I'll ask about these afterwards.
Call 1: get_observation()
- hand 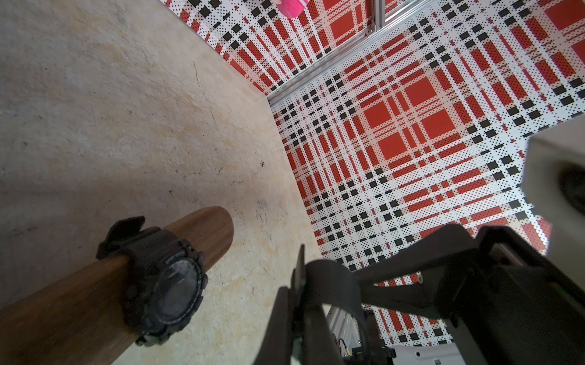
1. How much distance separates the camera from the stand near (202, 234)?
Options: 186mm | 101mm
186mm
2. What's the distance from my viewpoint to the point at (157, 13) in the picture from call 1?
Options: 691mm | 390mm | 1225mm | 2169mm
390mm
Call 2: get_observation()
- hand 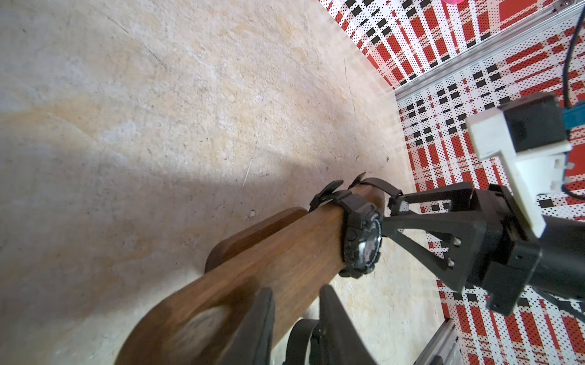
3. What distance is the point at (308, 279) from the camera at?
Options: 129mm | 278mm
129mm
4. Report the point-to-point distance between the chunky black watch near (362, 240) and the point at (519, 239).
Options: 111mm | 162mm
111mm
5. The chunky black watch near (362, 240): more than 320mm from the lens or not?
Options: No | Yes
No
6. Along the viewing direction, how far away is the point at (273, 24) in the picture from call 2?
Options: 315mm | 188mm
315mm
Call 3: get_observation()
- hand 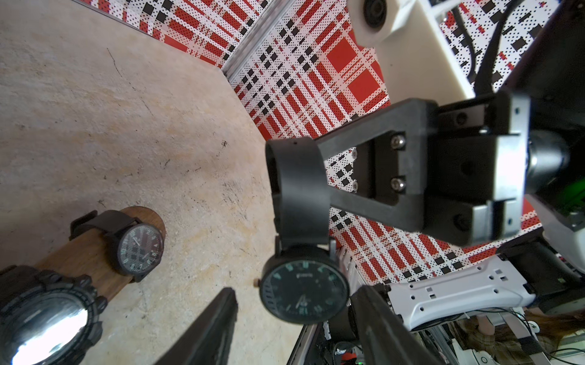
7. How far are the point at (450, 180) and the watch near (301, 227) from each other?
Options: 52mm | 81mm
81mm
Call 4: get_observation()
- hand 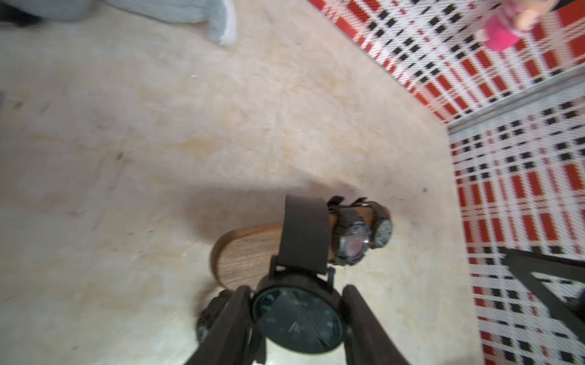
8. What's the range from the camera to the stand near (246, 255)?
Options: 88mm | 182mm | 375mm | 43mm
182mm
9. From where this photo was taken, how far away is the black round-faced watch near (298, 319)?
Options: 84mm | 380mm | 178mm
84mm
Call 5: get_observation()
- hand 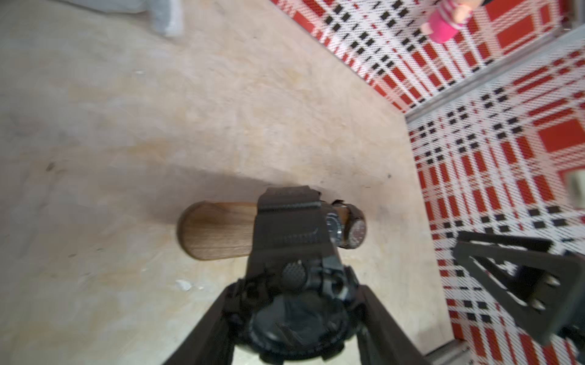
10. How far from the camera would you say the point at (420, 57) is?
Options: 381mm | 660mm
660mm
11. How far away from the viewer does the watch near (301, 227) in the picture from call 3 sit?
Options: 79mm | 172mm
79mm
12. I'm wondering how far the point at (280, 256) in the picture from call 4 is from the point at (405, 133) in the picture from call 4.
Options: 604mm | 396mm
604mm
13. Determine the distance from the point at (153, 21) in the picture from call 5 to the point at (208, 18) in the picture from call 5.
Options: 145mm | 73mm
145mm
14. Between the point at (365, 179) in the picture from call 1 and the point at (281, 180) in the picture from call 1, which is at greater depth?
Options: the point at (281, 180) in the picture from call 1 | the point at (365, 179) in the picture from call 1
the point at (365, 179) in the picture from call 1
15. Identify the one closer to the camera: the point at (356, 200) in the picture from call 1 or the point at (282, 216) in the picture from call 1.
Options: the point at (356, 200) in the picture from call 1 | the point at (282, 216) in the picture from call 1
the point at (282, 216) in the picture from call 1
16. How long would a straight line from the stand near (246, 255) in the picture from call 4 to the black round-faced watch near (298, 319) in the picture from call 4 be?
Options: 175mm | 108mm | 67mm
108mm
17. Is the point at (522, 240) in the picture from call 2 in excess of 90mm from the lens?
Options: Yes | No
Yes
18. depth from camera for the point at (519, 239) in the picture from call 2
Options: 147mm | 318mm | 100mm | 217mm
147mm
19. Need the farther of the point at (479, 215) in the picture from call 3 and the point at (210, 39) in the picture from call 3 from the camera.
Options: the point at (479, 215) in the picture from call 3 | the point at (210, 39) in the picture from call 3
the point at (210, 39) in the picture from call 3
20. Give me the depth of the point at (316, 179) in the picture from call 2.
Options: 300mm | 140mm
300mm
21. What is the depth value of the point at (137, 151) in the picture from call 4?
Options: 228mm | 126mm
228mm
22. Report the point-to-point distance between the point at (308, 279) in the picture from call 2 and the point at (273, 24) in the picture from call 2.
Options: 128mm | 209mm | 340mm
340mm
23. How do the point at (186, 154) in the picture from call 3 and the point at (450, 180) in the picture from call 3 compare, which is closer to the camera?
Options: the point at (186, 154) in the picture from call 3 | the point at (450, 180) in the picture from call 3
the point at (450, 180) in the picture from call 3
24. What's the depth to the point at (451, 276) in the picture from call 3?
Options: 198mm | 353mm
353mm
